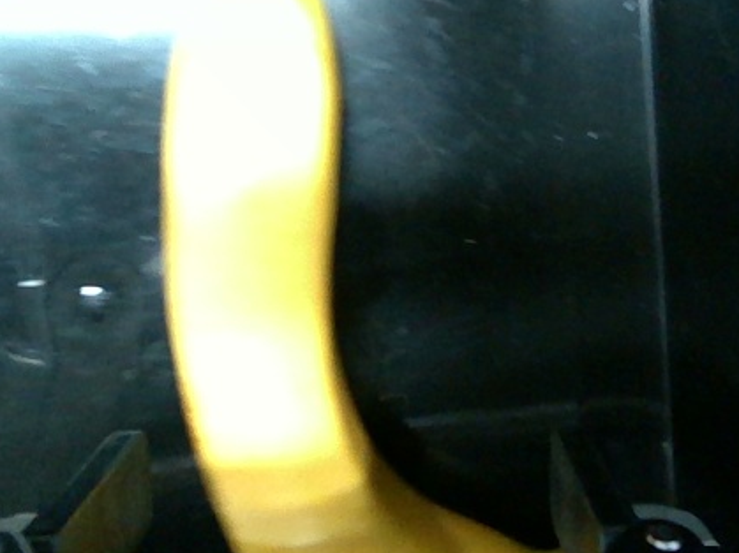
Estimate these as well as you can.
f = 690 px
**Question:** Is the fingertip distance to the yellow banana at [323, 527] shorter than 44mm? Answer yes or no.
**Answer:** yes

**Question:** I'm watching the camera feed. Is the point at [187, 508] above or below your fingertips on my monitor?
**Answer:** below

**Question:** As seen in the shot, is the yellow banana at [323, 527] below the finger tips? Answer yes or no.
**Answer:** yes

